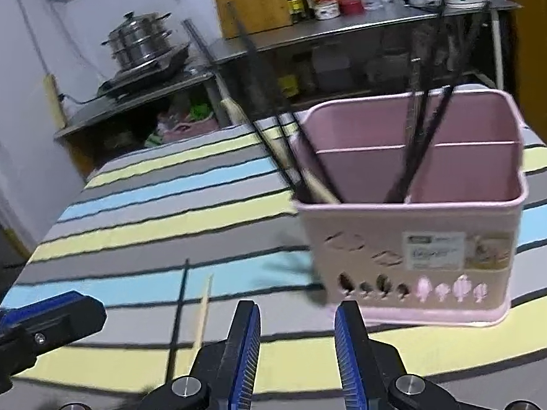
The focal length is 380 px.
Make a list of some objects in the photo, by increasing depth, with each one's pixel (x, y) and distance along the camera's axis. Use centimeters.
1. pink plastic basket: [444, 254]; 22.3 cm
2. stainless steel pot: [138, 41]; 128.0 cm

